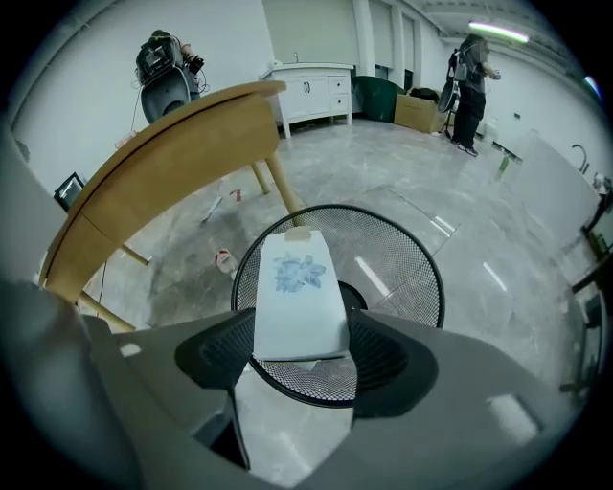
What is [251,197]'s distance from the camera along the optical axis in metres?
0.761

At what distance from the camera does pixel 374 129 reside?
4.498ft

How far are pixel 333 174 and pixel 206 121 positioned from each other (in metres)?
0.735

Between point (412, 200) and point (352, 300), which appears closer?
point (352, 300)

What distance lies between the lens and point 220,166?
0.712 feet

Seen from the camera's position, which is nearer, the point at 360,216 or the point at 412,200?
the point at 360,216

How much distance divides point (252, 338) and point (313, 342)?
0.041 meters

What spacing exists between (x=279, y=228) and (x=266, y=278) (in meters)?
0.113

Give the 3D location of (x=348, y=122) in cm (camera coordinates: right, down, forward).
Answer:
(58.7, -160.9, 157.8)

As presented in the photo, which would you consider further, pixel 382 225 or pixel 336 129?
pixel 336 129

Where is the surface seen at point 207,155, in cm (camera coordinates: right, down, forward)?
(-15.8, -14.0, 19.0)

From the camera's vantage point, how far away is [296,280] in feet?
0.344

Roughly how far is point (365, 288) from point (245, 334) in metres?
0.382

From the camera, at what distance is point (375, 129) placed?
137.4 centimetres

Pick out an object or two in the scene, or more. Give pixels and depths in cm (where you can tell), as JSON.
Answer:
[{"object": "white flower-printed packet", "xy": [299, 288], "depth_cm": 10.2}, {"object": "black mesh trash bin", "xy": [412, 278]}]

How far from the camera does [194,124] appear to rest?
145 mm

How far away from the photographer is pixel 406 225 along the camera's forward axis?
0.492m

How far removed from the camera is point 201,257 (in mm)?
549
